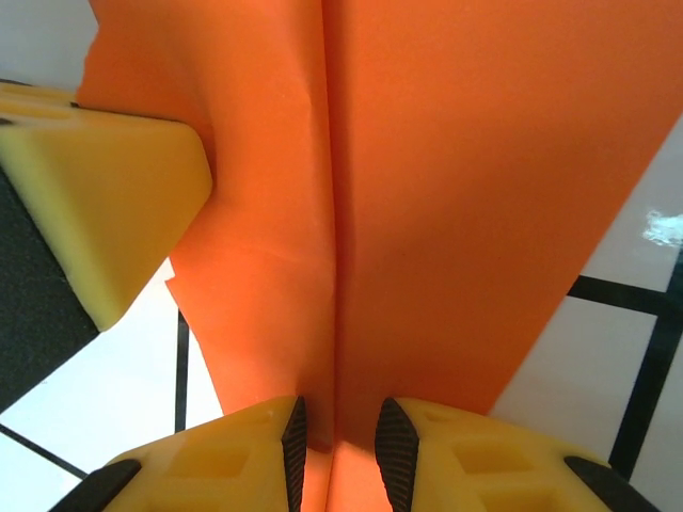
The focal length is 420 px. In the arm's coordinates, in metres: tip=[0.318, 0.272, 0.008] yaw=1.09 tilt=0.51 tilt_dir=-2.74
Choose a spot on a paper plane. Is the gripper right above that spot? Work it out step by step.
Paper plane: pixel (459, 160)
Where the gripper would land: (352, 413)
Offset right in the picture ≈ 0.023 m
Offset up in the picture ≈ 0.054 m
Picture right, in the arm's axes = (cos(yaw), sin(yaw)) = (cos(1.09), sin(1.09)) = (0.462, 0.887)
Picture up, in the arm's axes = (-sin(yaw), cos(yaw)) = (-0.887, 0.462)
Move = offset right · picture right + offset up · picture up = 0.023 · (0.462, 0.887) + 0.054 · (-0.887, 0.462) = (-0.037, 0.045) m
Goal = tip + move = (0.318, 0.272) + (-0.037, 0.045) = (0.281, 0.317) m
Distance to move = √((-0.037)² + 0.045²) = 0.058 m
Lined up (within 0.02 m)? 0.058 ≥ 0.02, so no
